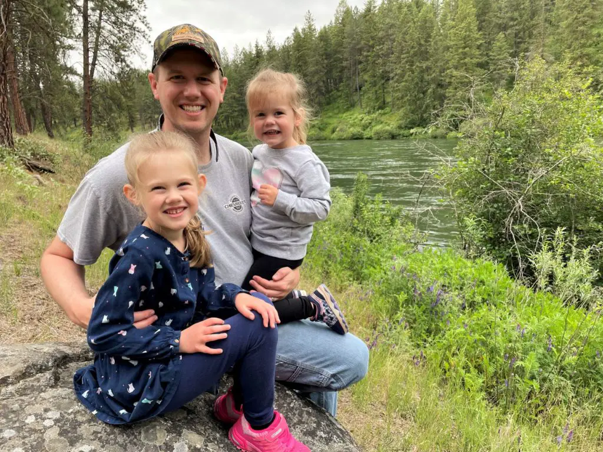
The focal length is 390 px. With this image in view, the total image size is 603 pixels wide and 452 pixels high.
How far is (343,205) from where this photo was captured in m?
8.02

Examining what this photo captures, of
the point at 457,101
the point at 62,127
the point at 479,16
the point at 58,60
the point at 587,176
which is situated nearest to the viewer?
the point at 587,176

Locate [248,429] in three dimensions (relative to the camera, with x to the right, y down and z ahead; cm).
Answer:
(-21, 81, 156)

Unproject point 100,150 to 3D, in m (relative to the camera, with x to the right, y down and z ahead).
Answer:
(-5.59, -2.11, 10.98)

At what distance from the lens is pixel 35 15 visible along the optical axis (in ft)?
28.2

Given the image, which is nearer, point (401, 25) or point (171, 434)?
point (171, 434)

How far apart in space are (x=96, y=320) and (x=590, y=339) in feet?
12.0

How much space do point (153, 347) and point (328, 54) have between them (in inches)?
2531

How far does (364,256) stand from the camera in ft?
19.9

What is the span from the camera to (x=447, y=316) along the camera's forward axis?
3896mm

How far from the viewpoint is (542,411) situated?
2947 mm

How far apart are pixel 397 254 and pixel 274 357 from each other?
4511 millimetres

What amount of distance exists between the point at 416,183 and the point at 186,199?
1355 centimetres

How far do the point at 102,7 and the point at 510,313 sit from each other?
53.3 ft

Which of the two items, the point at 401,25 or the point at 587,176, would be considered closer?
the point at 587,176

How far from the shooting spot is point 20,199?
562cm

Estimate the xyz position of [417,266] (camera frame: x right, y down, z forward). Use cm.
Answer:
(143, 50, 487)

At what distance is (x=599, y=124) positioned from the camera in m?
6.85

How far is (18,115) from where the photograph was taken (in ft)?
42.3

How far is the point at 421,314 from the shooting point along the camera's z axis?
163 inches

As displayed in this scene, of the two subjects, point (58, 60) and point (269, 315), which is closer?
point (269, 315)

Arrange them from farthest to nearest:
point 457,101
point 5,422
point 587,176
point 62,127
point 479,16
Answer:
point 479,16 → point 62,127 → point 457,101 → point 587,176 → point 5,422

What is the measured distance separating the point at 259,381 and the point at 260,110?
155cm
